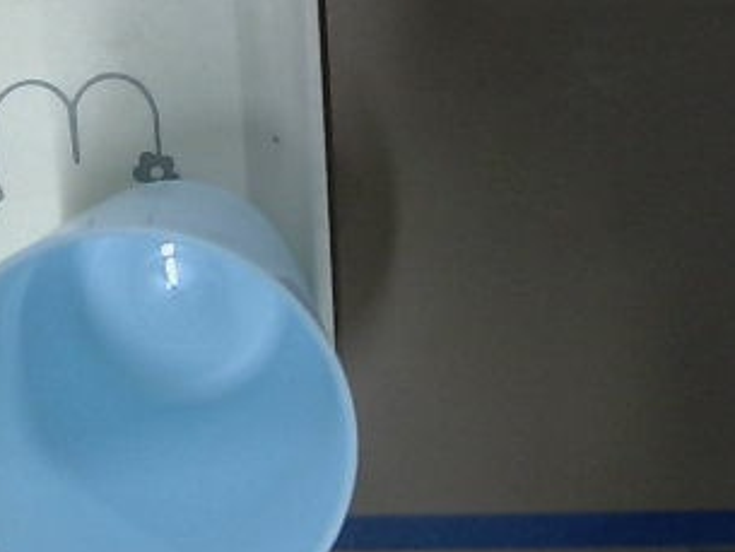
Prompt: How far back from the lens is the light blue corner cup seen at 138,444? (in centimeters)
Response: 25.1

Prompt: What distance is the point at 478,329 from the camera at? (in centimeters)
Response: 28.1

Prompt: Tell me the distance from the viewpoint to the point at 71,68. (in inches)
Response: 10.0

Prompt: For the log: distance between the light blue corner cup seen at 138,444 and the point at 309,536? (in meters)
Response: 0.064

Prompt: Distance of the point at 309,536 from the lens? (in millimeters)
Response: 202

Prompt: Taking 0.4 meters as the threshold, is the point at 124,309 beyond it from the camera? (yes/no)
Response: no

